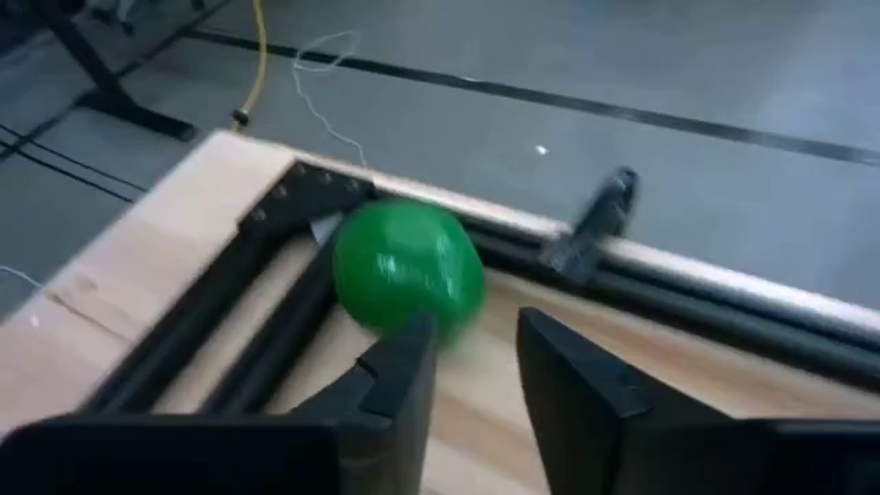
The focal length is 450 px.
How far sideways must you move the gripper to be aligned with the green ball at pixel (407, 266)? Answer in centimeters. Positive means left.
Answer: 2.6
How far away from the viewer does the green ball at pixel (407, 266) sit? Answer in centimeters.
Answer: 20.0
